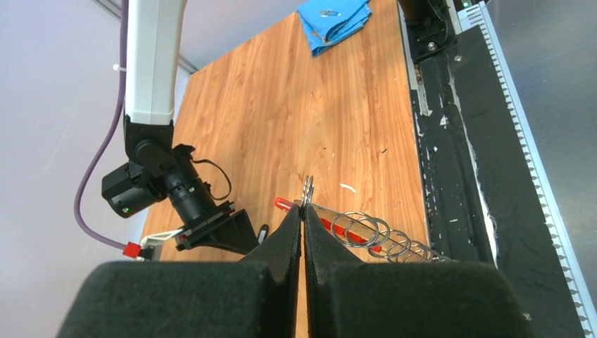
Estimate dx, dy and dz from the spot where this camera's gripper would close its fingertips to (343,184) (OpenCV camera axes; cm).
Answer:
(6.3, 0.1, 33.6)

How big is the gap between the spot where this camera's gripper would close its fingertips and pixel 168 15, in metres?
0.303

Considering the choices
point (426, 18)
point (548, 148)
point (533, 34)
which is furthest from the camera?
point (426, 18)

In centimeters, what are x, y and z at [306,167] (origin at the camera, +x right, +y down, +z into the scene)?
(0.5, -0.9, 54.5)

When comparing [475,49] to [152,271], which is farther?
[475,49]

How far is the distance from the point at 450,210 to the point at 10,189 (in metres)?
0.817

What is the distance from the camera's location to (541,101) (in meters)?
0.364

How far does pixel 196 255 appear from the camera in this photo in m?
0.620

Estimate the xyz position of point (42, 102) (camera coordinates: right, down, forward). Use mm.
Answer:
(-602, -160, 691)

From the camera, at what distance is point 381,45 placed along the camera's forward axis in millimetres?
566

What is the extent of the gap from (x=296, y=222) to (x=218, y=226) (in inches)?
14.17

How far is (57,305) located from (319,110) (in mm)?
682

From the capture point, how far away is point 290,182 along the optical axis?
0.554m

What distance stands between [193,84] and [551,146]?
95.5 cm

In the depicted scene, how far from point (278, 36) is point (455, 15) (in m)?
0.455

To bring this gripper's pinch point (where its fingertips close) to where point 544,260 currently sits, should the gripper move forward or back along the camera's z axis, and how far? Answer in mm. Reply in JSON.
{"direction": "forward", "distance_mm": 151}

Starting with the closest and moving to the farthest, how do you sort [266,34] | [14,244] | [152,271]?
[152,271]
[14,244]
[266,34]

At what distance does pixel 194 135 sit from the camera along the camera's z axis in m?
0.839

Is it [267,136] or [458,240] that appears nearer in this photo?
[458,240]

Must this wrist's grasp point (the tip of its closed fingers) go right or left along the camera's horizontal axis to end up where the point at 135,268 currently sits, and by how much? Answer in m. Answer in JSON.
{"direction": "left", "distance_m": 0.019}

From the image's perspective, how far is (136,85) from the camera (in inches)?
13.92

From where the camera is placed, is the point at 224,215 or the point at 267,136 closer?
the point at 224,215

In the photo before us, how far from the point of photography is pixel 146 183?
0.437 meters

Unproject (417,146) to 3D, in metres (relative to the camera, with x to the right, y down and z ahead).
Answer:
(0.164, -0.037, 0.440)

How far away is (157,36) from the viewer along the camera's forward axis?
338 mm

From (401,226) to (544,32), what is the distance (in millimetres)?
319

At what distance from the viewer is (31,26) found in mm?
707
